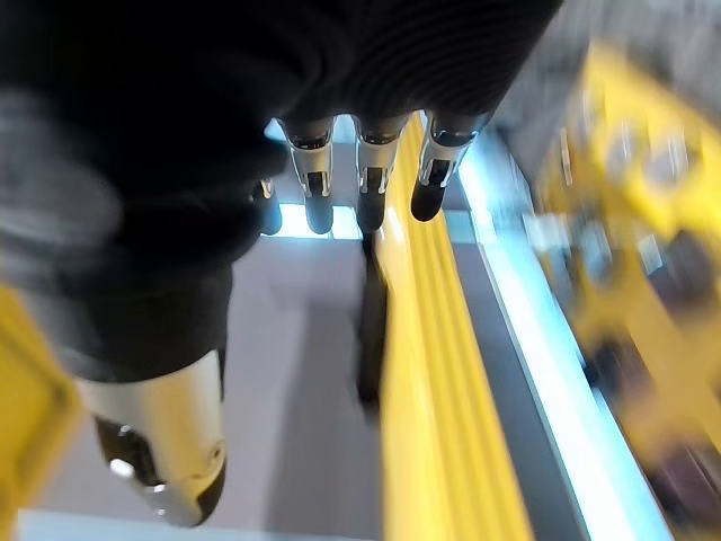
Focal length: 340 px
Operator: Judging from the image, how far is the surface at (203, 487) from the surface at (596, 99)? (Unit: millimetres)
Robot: 1271
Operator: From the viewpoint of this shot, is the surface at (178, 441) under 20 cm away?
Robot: yes
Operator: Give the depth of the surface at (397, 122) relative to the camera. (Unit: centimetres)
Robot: 9.8
